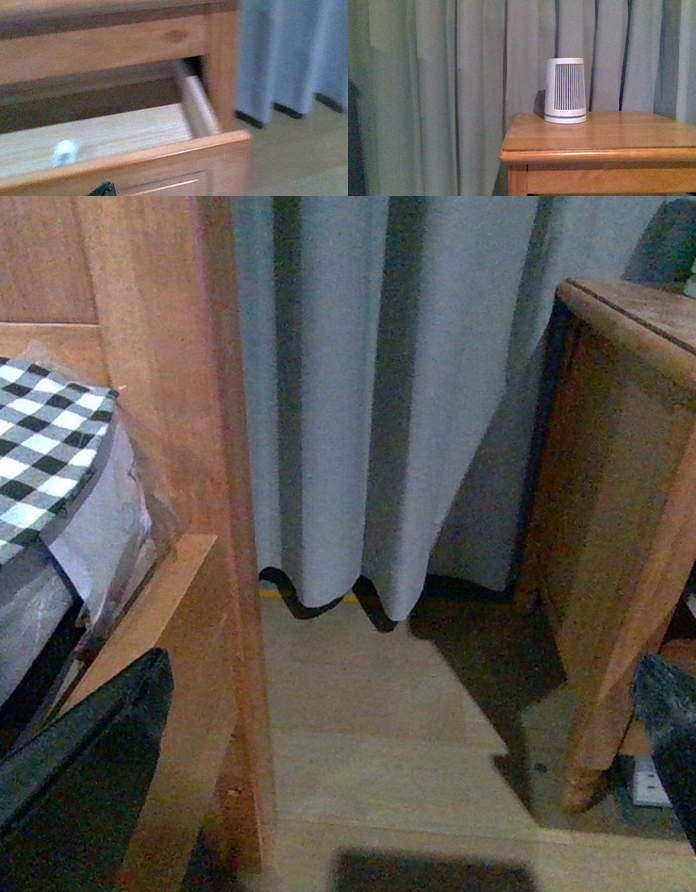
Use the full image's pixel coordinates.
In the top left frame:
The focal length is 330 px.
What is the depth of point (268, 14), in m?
0.749
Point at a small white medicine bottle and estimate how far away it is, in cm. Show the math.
Location: (65, 153)
Edges: (53, 152), (77, 152)
Size in the image = 77 - 53 = 24 px
Physical size: about 2.9 cm
Depth = focal length * physical size / size in the image = 330 * 2.9 / 24 = 39.9 cm
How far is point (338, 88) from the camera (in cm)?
96.3
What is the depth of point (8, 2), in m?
0.301
